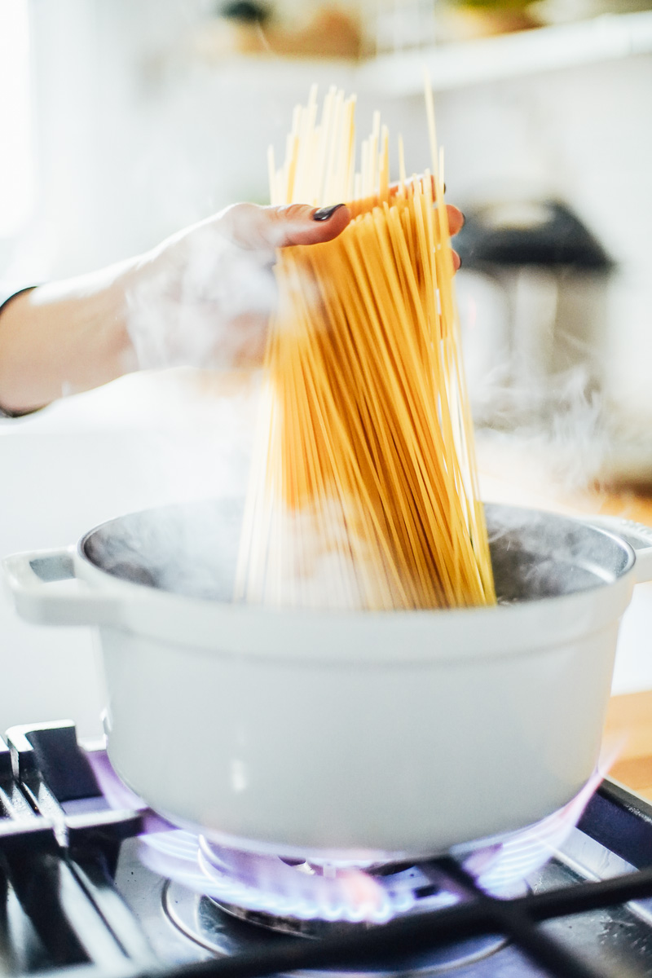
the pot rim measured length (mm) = 213
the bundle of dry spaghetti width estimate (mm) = 98
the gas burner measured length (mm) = 155
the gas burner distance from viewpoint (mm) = 622
